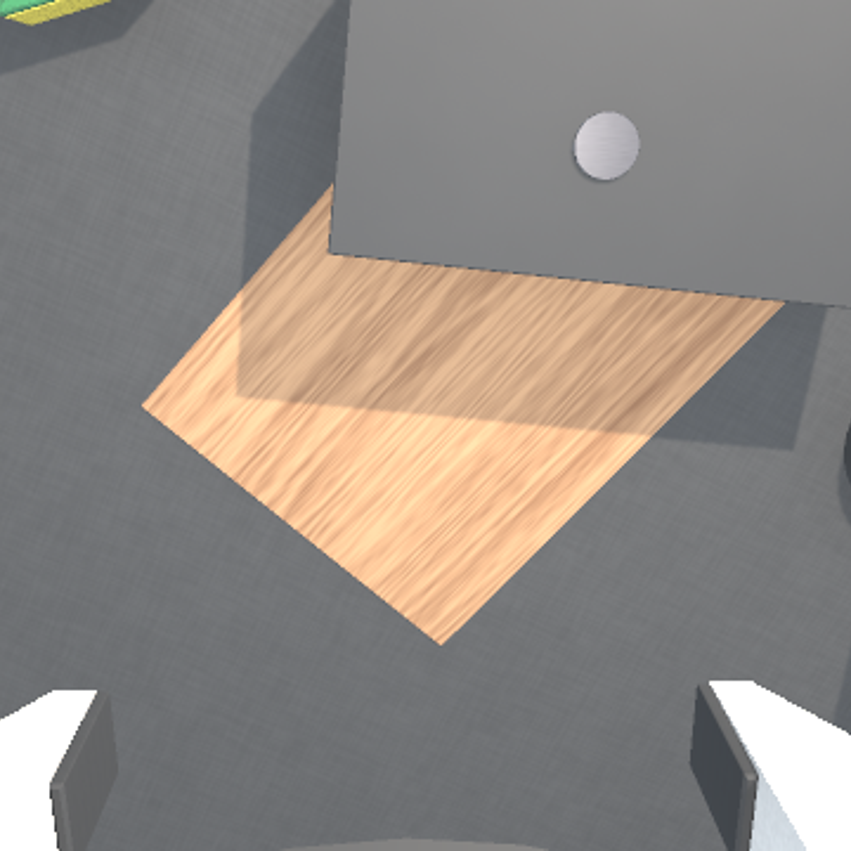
**fingertips—the box @ [724, 119] distance?
a: 30.9cm
b: 53.0cm**
a

**Is 60cm more than the distance from the fingertips to the coin?
a: Yes
b: No**
a

**How far does pixel [570, 559] sit to either side of the jaws?
a: right 9.0cm
b: left 9.0cm**
a

**Checking: how far is pixel [570, 559] from my camera right now?
a: 155.3cm
b: 30.2cm
c: 52.2cm
d: 90.0cm**
c

**How far away from the viewer does pixel [452, 540] sit?
a: 51.4cm
b: 108.4cm
c: 228.3cm
d: 24.4cm**
a

**Check whether pixel [724, 315] sits less than 80cm away from the jaw tips.
a: No
b: Yes**
b

